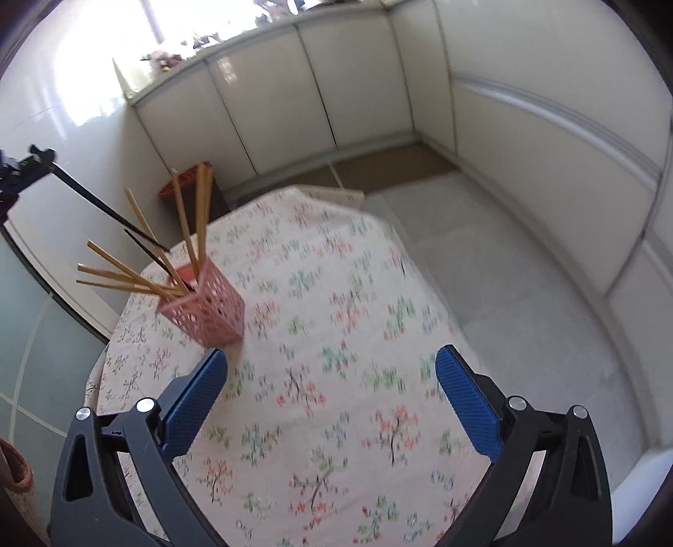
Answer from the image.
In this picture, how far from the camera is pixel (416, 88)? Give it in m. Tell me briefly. Depth: 0.849 metres.
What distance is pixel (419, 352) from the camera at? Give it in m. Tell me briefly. Looks like 0.250 metres.
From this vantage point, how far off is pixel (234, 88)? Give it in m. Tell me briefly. The depth is 0.815 metres.
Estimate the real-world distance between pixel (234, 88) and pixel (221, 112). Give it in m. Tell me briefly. About 0.123 metres, straight-line.
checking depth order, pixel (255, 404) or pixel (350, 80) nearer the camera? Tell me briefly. It's pixel (255, 404).
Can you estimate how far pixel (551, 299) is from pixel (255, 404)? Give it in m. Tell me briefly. It comes to 0.670 metres.
